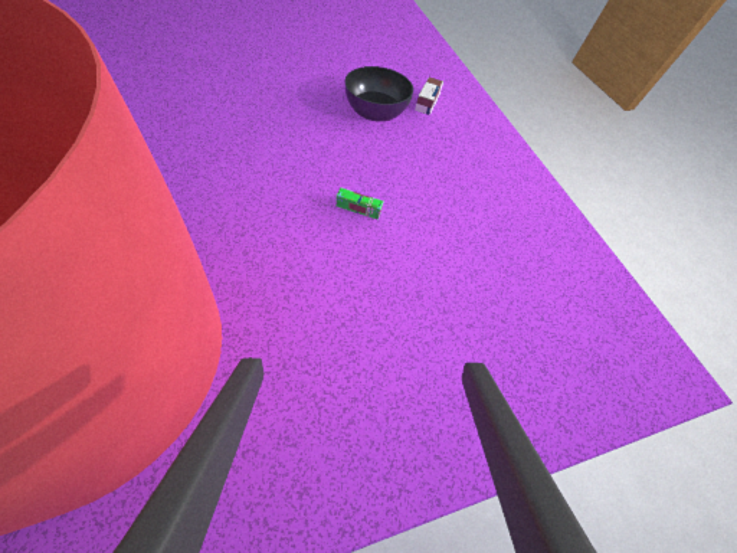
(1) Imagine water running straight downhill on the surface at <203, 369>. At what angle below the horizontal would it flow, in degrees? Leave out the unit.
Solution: 84
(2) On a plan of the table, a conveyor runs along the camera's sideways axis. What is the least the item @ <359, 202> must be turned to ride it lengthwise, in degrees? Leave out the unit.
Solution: 18
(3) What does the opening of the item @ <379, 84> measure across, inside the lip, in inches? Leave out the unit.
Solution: 4.0
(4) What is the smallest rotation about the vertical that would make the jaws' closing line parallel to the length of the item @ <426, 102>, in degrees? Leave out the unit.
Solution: 70
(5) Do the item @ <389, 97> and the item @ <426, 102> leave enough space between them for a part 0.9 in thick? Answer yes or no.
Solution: no
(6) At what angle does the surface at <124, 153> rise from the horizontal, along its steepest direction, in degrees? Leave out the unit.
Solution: 89
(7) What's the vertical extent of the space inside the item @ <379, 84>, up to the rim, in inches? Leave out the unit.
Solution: 1.3
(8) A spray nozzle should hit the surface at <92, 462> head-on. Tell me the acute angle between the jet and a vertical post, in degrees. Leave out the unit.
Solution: 85
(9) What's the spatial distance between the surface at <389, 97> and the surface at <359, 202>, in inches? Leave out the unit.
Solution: 10.3
